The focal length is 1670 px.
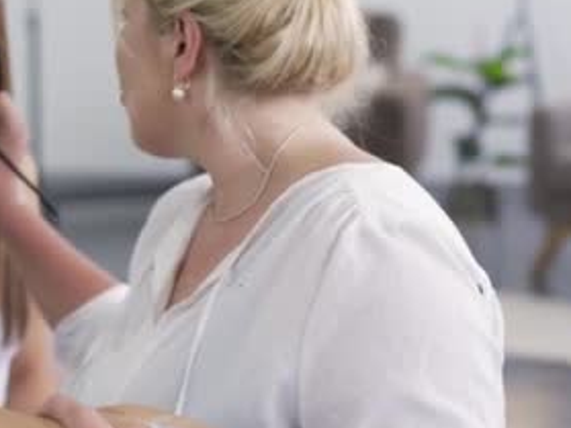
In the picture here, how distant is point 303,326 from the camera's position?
1293 mm

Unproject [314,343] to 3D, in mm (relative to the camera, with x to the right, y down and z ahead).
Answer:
(22, 98, 1271)

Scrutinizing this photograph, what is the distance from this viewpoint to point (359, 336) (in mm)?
1245

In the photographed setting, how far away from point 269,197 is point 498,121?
17.8ft

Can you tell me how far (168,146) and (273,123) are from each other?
0.33 feet

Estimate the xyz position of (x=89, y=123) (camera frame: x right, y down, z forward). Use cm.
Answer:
(-90, -41, 762)

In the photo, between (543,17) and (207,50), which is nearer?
(207,50)

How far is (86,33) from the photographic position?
7.50 meters

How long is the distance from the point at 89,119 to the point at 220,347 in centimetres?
633

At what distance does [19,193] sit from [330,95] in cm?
64

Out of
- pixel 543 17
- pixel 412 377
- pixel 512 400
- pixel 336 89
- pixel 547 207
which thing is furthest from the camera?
pixel 543 17

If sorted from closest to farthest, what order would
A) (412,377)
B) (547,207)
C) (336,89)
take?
(412,377)
(336,89)
(547,207)

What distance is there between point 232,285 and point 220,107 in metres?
0.16

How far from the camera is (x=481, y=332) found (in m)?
1.25

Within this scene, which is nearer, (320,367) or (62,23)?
(320,367)

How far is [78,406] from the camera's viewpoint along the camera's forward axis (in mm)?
1196

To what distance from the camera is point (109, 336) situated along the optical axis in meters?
1.60

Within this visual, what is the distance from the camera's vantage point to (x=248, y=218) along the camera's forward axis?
1.46 metres

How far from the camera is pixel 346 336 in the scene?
4.11 ft

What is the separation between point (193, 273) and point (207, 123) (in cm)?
16

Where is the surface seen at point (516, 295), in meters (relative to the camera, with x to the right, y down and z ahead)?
(0.77, 0.27, 5.60)

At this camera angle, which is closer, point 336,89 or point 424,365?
point 424,365

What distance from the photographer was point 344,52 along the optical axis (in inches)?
55.6
